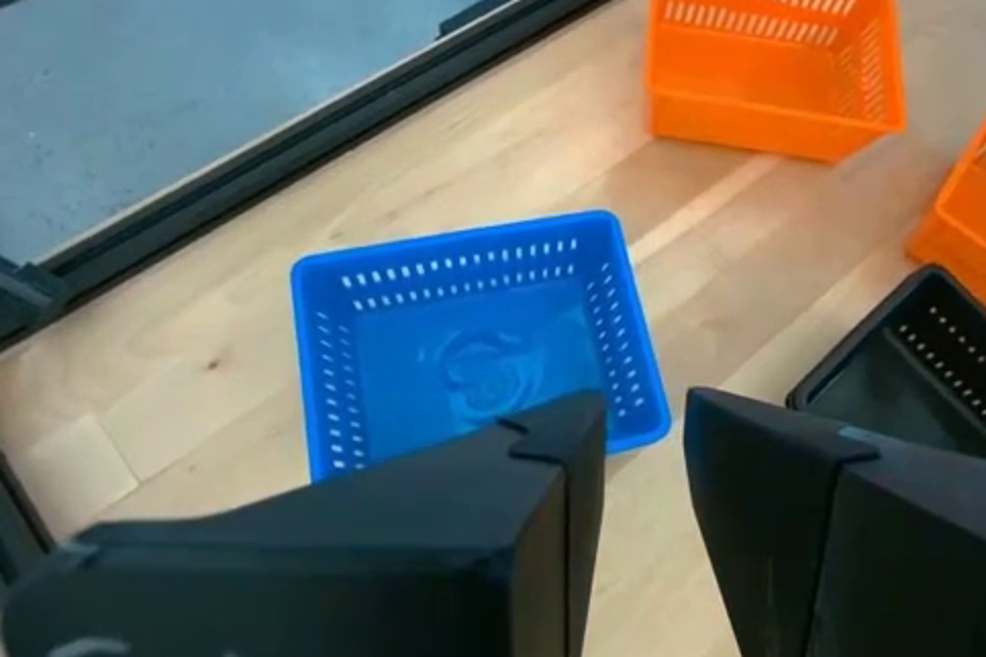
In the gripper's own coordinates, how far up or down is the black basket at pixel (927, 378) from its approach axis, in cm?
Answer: down 12
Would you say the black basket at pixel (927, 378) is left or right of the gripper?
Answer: right
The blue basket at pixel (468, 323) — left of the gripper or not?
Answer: Yes.
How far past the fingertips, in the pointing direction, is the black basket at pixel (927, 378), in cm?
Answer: 26
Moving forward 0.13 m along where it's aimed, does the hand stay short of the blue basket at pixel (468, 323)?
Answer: Yes.
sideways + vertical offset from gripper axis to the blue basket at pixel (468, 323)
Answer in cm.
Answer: left 8 / down 8
